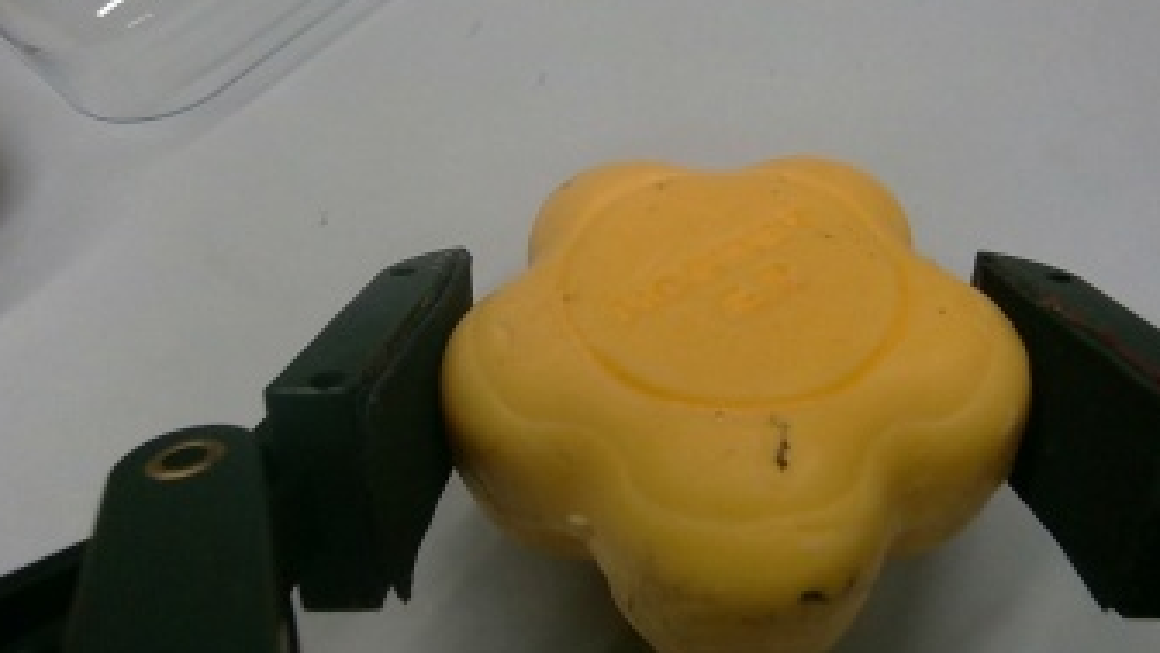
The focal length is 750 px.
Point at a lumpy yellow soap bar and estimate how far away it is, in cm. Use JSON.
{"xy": [733, 385], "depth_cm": 6.7}
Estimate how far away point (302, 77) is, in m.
0.158
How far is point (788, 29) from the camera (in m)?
0.158
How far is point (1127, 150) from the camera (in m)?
0.137
